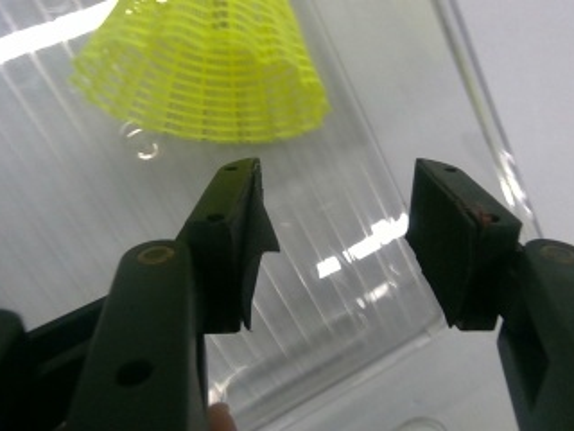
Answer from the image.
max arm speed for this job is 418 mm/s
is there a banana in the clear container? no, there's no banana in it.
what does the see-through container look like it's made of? it looks like it's made of clear plastic.
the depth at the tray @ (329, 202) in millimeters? Approximately 152 millimetres.
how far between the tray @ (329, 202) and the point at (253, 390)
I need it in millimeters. Approximately 84 millimetres.
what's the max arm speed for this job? the max arm speed is 418 mm/s.
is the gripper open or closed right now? the gripper is open, with a gap between its fingers.
